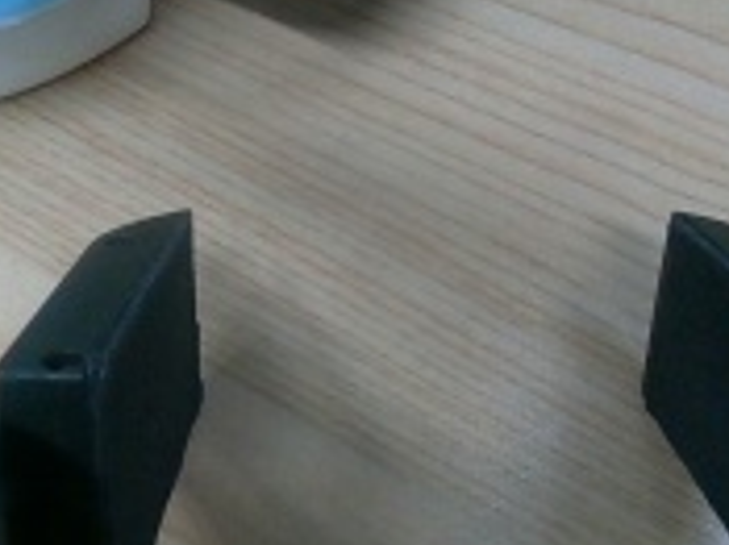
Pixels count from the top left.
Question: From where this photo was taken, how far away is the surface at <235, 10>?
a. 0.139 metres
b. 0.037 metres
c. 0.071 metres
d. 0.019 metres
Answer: a

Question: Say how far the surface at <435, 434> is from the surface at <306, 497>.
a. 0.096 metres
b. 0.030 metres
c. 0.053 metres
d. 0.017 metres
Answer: d

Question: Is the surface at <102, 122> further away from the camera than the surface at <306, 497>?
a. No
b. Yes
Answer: b

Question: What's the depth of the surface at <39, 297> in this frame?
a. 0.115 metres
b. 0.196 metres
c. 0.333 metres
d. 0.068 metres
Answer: a

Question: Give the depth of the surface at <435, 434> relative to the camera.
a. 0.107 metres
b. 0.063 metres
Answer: a

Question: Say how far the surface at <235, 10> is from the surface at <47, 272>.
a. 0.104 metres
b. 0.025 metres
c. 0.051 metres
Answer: c

